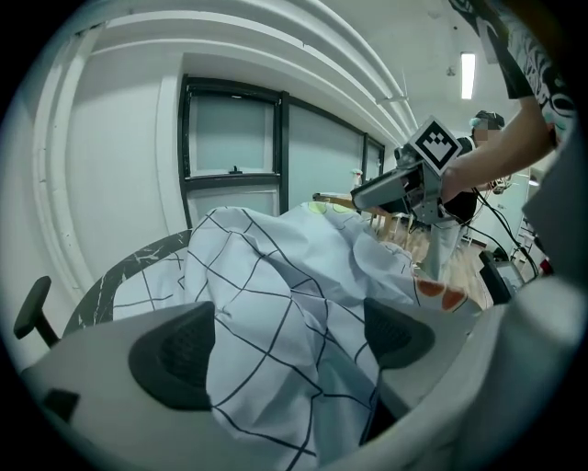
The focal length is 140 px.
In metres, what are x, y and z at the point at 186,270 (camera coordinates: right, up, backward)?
(-0.145, -0.053, -0.163)

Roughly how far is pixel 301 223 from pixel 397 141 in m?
3.592

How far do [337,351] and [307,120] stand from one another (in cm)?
182.6

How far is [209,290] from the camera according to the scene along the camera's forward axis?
0.156 m

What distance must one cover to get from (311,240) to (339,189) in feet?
6.542

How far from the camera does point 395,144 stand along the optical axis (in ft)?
7.165

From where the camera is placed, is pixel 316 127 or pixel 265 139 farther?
pixel 316 127

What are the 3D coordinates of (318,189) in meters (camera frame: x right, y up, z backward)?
(0.342, 0.561, -1.703)

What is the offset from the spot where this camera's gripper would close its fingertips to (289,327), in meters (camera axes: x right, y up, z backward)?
(-0.009, -0.038, -0.008)

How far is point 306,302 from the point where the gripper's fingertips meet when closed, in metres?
0.068

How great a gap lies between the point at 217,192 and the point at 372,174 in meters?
2.818

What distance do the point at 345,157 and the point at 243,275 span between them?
2230 millimetres

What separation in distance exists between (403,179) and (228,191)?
4.013 ft

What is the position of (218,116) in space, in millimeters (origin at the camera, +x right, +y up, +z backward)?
(-595, 950, -851)

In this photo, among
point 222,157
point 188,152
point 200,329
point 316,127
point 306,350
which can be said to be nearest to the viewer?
point 200,329

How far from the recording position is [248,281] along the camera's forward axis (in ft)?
0.544

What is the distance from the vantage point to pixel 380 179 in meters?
0.202

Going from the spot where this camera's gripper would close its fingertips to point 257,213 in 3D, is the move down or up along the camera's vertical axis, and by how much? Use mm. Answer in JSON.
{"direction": "up", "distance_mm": 85}

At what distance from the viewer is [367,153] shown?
2.162 m

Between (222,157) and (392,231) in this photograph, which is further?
(392,231)

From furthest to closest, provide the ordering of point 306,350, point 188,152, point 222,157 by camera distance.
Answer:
point 222,157 → point 188,152 → point 306,350

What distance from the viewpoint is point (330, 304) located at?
15.1cm

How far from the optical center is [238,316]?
0.395 feet

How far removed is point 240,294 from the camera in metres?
0.148

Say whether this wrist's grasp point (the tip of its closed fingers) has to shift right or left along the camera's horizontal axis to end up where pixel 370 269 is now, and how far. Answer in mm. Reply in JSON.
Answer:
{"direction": "right", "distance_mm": 107}

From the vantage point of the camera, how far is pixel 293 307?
138 mm

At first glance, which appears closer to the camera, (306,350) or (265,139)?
(306,350)
